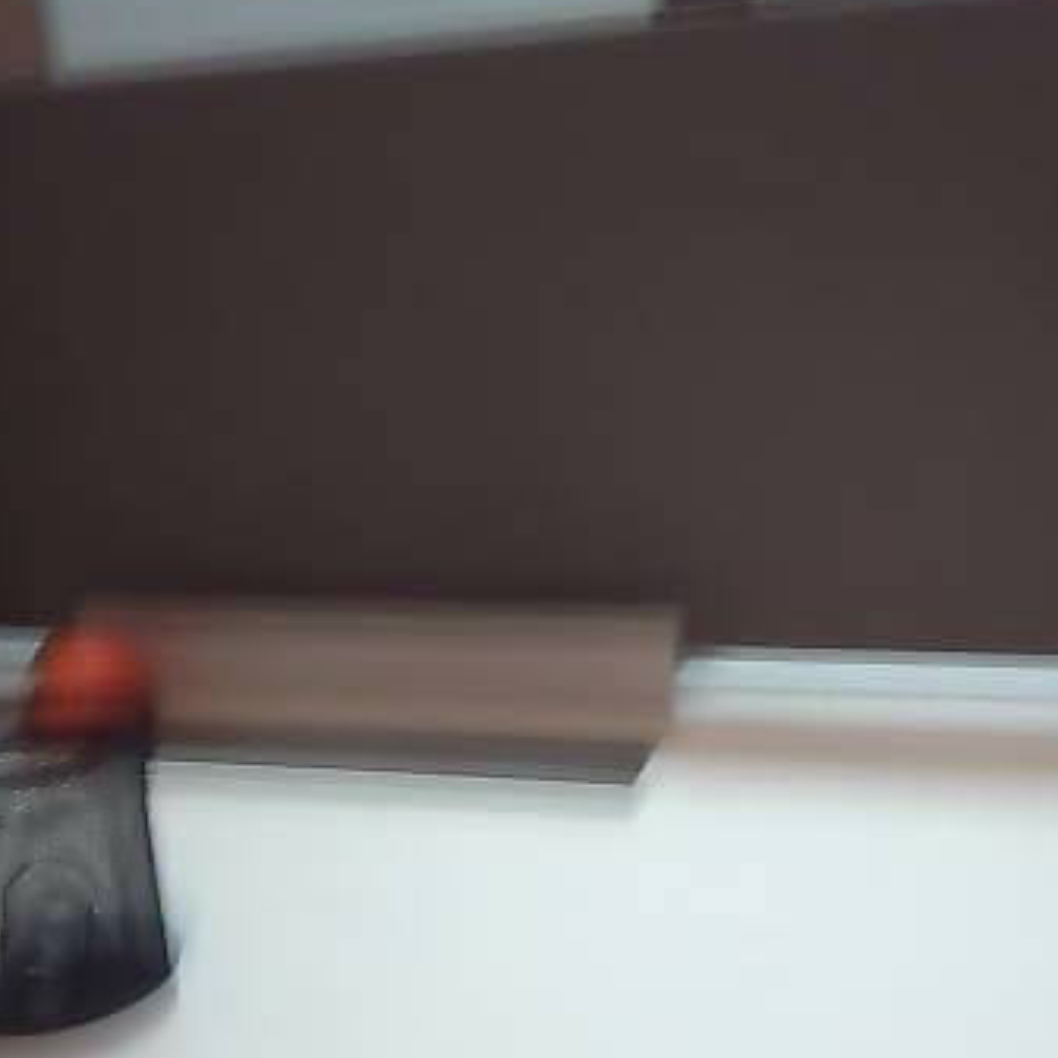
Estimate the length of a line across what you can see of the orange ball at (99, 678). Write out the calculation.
Physical span ~ 6.3 cm
Edges: (33, 678), (152, 678)
Span in pixels = 152 - 33 = 119 px
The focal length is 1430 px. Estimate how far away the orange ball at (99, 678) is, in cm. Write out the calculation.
Depth = focal length * physical span / span in pixels = 1430 * 6.3 / 119 = 75.7 cm
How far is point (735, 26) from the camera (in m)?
0.669
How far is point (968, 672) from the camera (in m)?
0.764
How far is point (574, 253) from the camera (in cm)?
72.7
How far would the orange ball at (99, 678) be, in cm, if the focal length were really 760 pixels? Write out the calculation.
Depth = focal length * physical span / span in pixels = 760 * 6.3 / 119 = 40.2 cm
